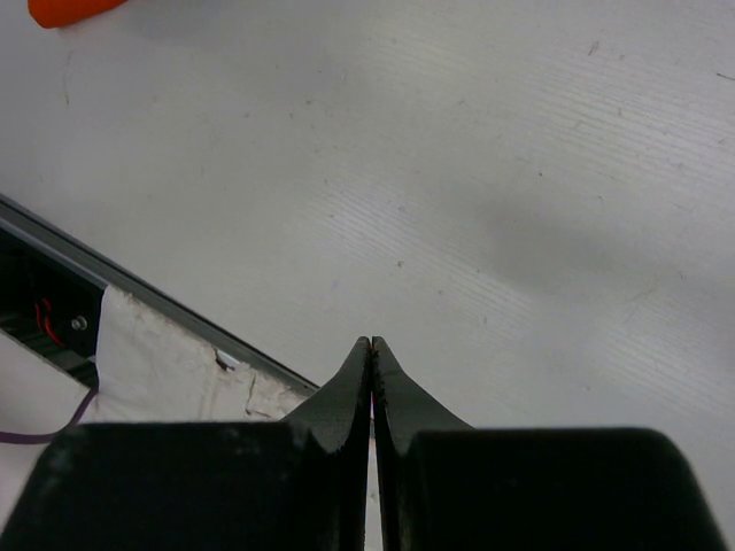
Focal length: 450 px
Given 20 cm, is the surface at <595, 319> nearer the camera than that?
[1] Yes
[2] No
2
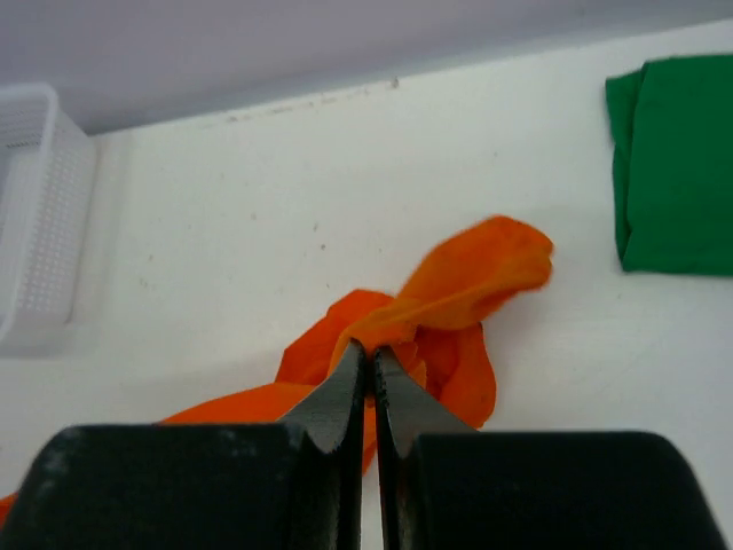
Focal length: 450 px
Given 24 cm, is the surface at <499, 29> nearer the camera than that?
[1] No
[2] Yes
1
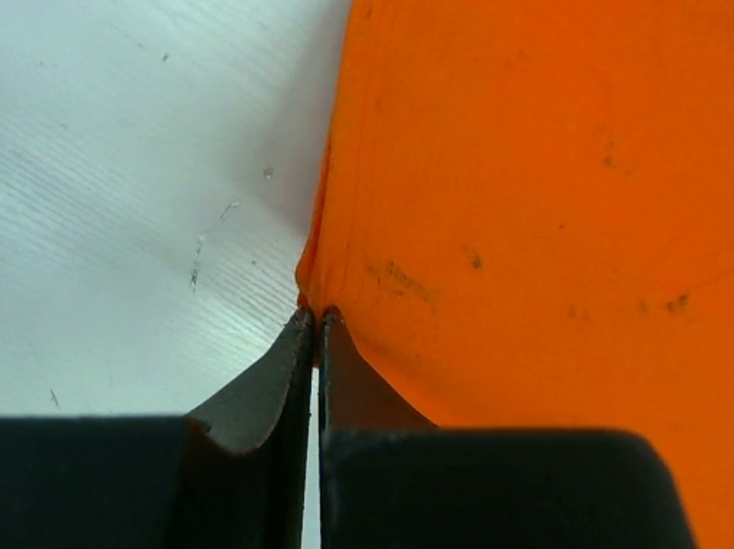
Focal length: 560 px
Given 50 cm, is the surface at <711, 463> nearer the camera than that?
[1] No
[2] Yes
2
